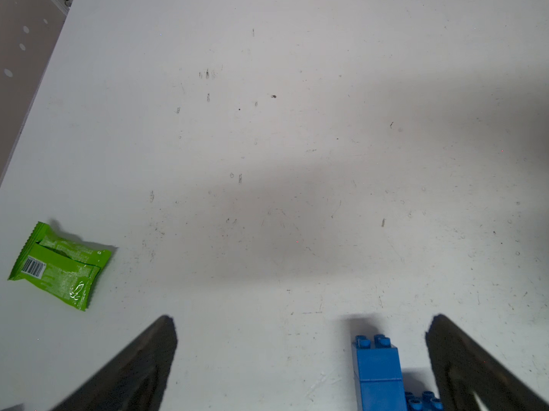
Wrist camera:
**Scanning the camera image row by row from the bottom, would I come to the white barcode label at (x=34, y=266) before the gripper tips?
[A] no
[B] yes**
A

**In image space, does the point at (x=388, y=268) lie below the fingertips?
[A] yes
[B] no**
B

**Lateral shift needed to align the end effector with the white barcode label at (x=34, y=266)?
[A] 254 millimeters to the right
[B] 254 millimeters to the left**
B

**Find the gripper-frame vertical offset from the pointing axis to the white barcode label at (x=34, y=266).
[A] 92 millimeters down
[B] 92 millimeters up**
A

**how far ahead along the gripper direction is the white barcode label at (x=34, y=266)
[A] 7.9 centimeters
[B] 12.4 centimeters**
B

